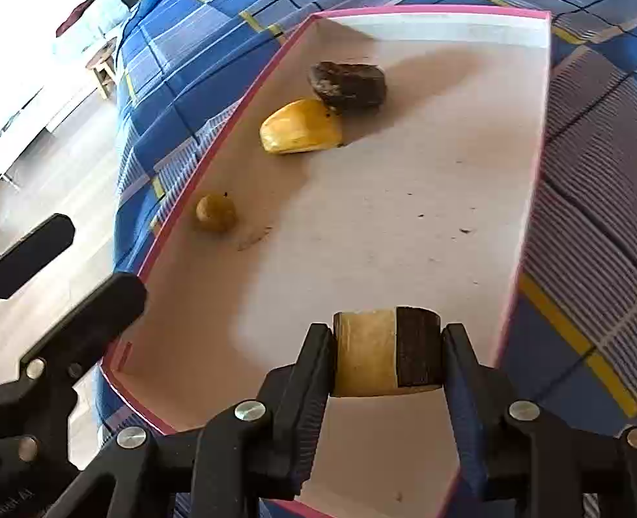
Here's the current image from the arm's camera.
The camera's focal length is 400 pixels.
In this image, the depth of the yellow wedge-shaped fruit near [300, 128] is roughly 8.7 inches.
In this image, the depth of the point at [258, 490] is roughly 2.8 inches.
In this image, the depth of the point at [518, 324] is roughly 6.1 inches.
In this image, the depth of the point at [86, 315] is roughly 4.5 inches.
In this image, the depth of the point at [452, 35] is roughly 9.5 inches.
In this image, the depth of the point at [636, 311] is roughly 5.3 inches.
